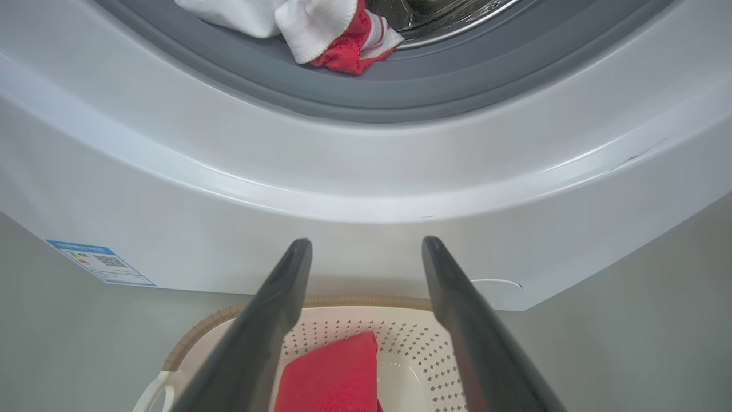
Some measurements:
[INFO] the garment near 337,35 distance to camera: 0.165 m
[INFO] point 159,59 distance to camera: 0.142 m
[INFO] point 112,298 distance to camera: 0.383 m
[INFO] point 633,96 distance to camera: 0.146 m
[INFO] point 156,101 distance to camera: 0.160 m
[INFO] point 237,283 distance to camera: 0.356 m
